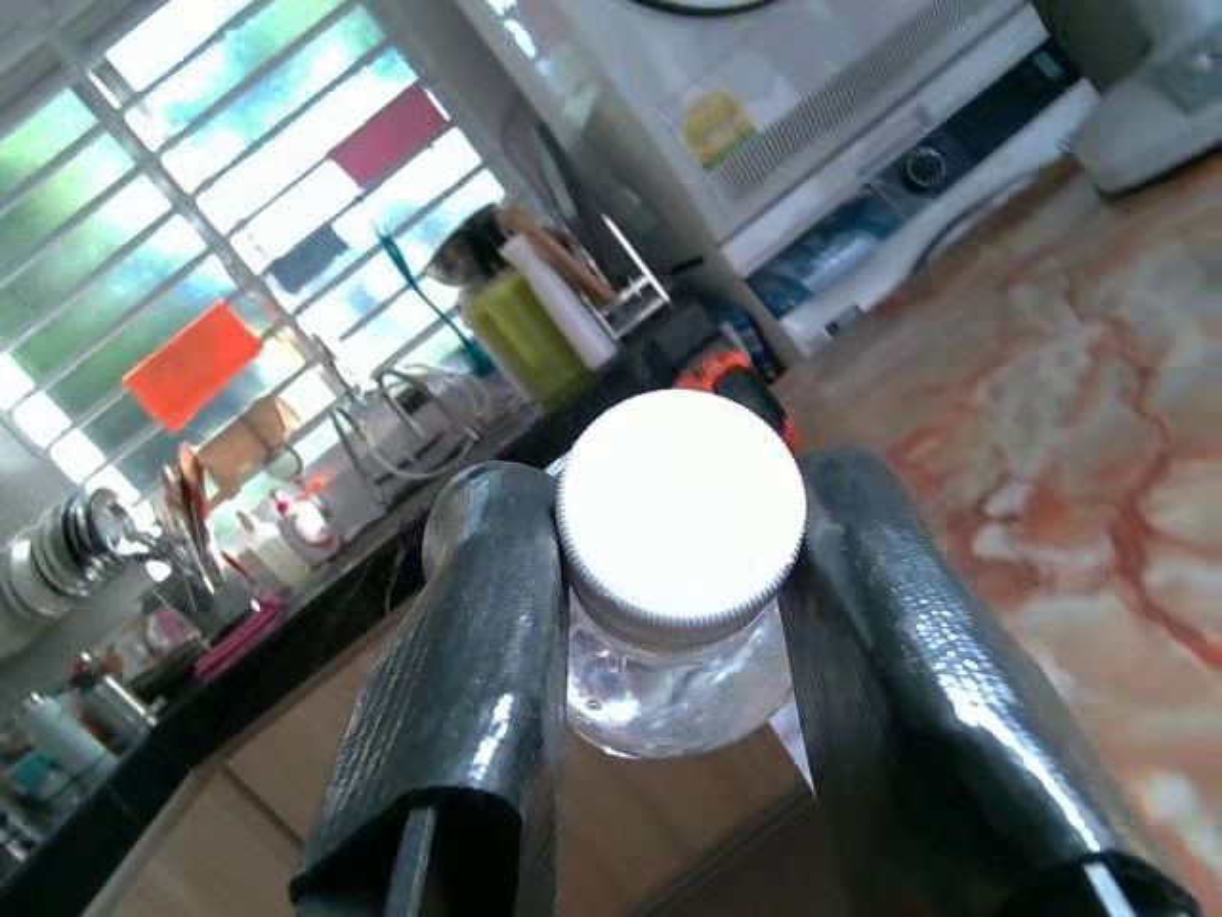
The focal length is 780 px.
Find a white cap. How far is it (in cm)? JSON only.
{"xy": [680, 514], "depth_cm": 8.6}
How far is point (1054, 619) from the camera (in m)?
0.307
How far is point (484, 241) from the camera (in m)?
1.358
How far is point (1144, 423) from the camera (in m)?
0.372
